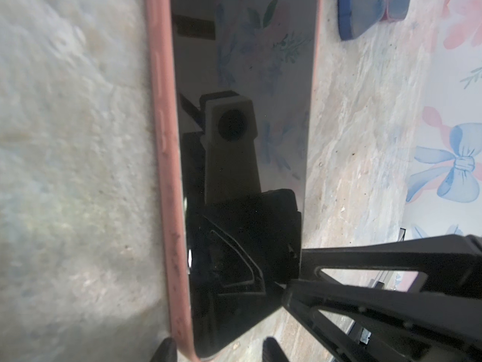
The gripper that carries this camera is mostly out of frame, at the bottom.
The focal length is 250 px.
Query: in gripper frame, up/down to the soft salmon-pink phone case at x=169, y=175? Measure in inches.
Result: up: 2.3
Query: How far ahead, along the approach direction, is the soft salmon-pink phone case at x=169, y=175 from the gripper fingers? Measure in inches. Leave out the unit.
Result: 0.6
Query: is the soft salmon-pink phone case at x=169, y=175 left of the jaws
Result: yes
